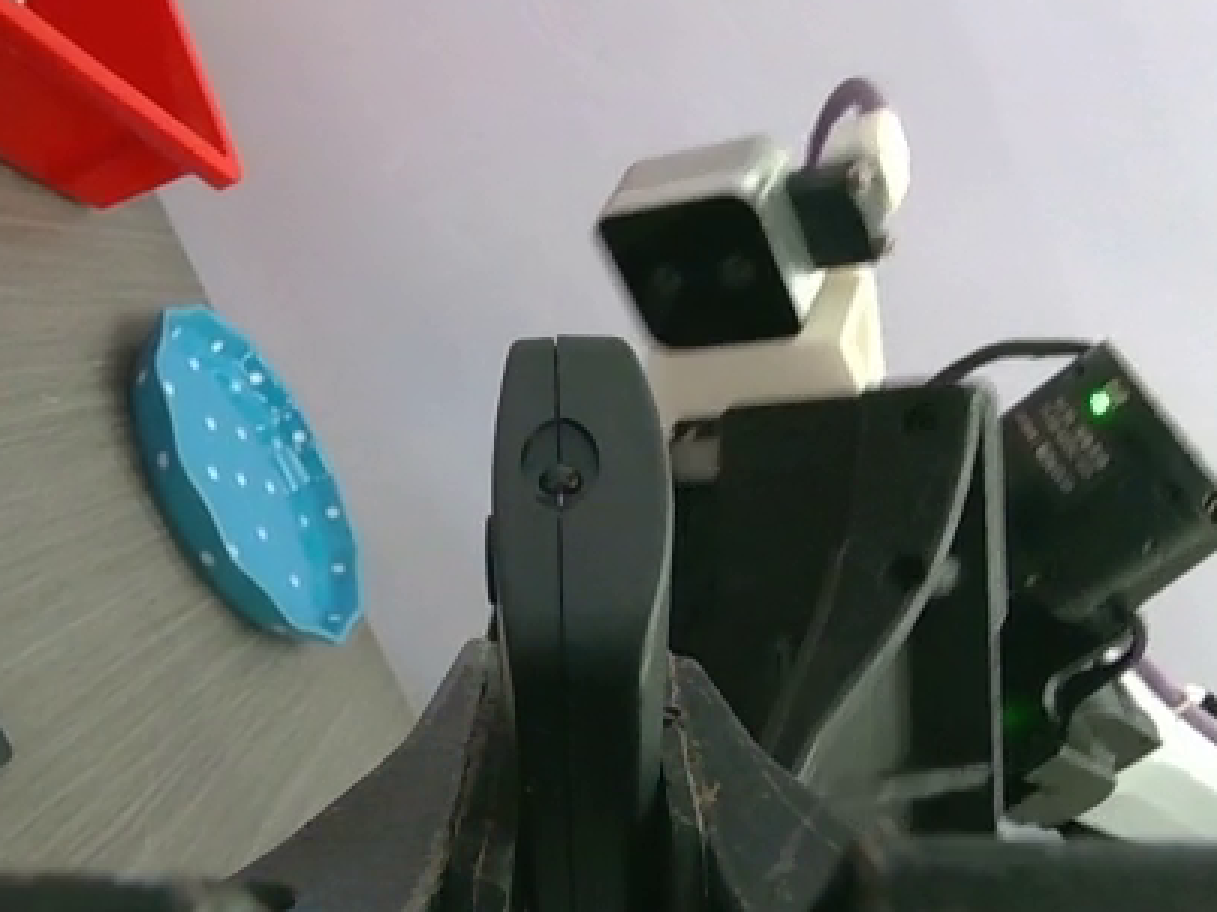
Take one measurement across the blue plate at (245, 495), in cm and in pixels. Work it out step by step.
Real size ≈ 17.9 cm
Edge pixels: (160, 318), (319, 636)
Apparent size = √((319 - 160)² + (636 - 318)²) = 356 px
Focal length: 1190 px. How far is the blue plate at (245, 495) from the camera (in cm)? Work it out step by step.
Depth = focal length × real size / apparent size = 1190 × 17.9 / 356 = 59.8 cm
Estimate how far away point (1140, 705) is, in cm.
39.5
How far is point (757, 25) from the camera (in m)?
0.725
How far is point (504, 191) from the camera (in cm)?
74.5
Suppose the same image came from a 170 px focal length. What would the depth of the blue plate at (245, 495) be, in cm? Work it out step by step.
Depth = focal length × real size / apparent size = 170 × 17.9 / 356 = 8.5 cm
